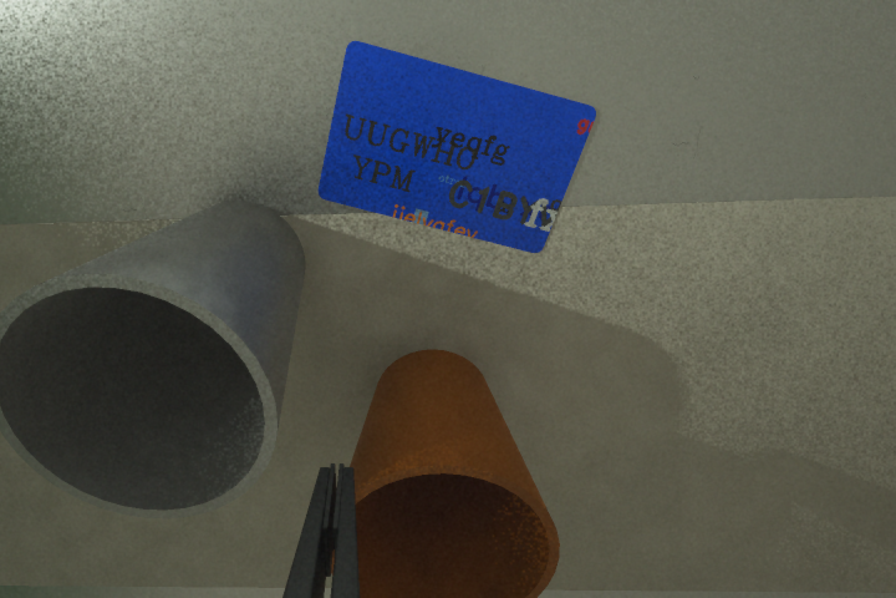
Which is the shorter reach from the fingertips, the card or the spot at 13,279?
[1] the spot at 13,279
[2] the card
2
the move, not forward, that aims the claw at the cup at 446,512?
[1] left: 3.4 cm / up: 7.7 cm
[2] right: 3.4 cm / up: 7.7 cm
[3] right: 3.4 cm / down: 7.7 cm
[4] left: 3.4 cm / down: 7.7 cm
3
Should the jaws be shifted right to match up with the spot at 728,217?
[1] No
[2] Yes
2
